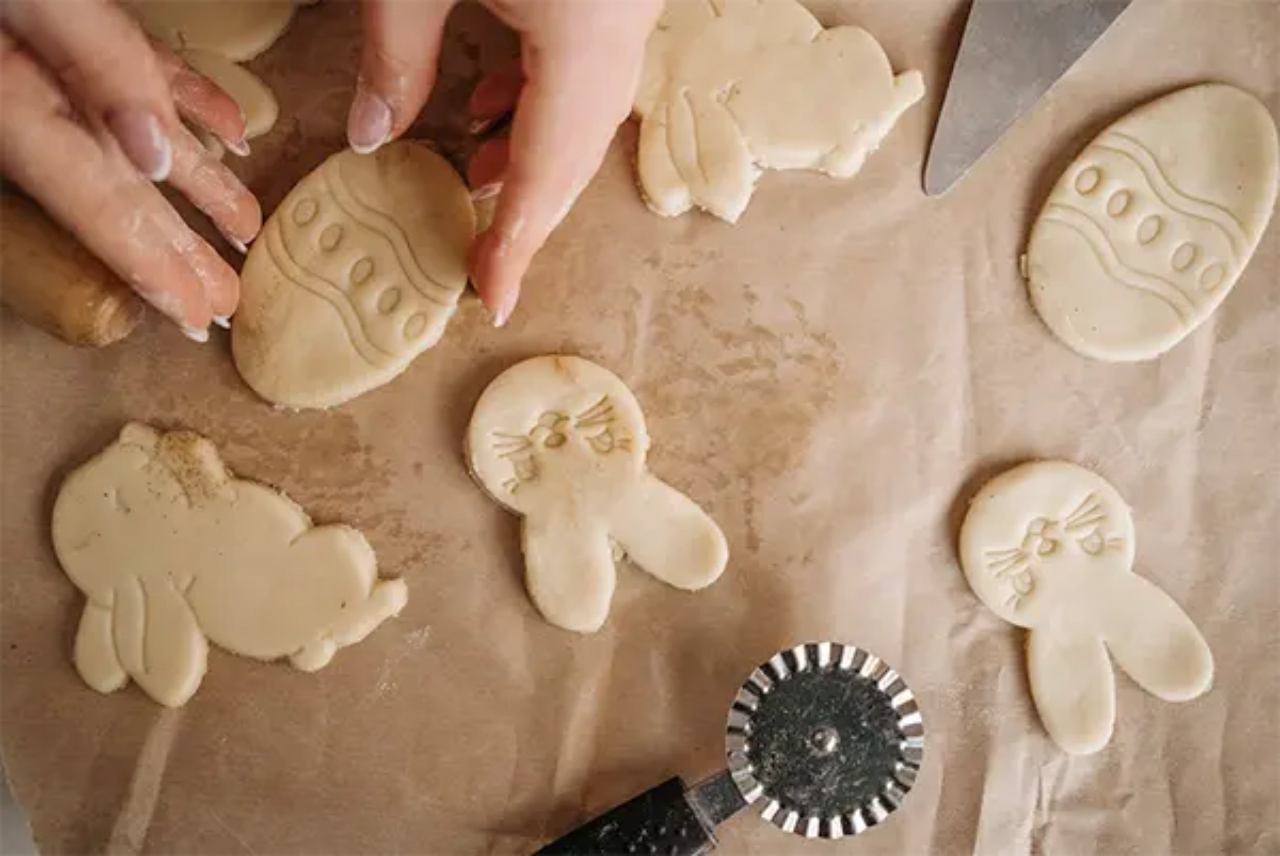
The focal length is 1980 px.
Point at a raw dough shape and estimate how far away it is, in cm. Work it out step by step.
Position in the image: (203, 568)
Edges: (54, 530), (391, 615)
Apparent size = sqrt((391 - 54)**2 + (615 - 530)**2) = 348 px
True size ~ 7.5 cm
Distance from the camera = focal length * true size / apparent size = 1980 * 7.5 / 348 = 42.7 cm
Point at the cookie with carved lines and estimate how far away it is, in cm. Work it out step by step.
Position in the image: (1078, 598)
Edges: (1005, 472), (1170, 701)
Apparent size = sqrt((1170 - 1005)**2 + (701 - 472)**2) = 282 px
True size ~ 6.1 cm
Distance from the camera = focal length * true size / apparent size = 1980 * 6.1 / 282 = 42.8 cm
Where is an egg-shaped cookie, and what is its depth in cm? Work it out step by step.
Position in the image: (353, 276)
Edges: (263, 395), (442, 159)
Apparent size = sqrt((442 - 263)**2 + (395 - 159)**2) = 296 px
True size ~ 6.5 cm
Distance from the camera = focal length * true size / apparent size = 1980 * 6.5 / 296 = 43.5 cm
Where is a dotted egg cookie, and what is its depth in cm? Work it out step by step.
Position in the image: (1155, 223)
Edges: (1063, 340), (1255, 99)
Apparent size = sqrt((1255 - 1063)**2 + (340 - 99)**2) = 308 px
True size ~ 6.8 cm
Distance from the camera = focal length * true size / apparent size = 1980 * 6.8 / 308 = 43.7 cm
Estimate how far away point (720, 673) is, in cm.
43.2
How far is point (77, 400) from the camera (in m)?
0.435
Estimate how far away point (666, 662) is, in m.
0.432
